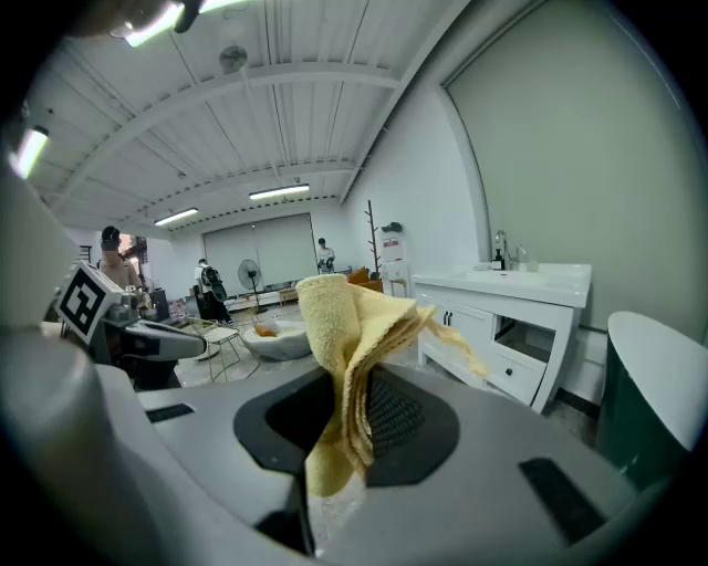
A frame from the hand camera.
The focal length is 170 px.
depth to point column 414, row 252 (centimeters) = 199.6
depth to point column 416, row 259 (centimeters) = 197.5
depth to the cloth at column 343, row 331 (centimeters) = 9.3
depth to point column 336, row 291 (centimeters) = 9.7
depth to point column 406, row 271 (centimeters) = 218.1
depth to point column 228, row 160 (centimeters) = 203.1
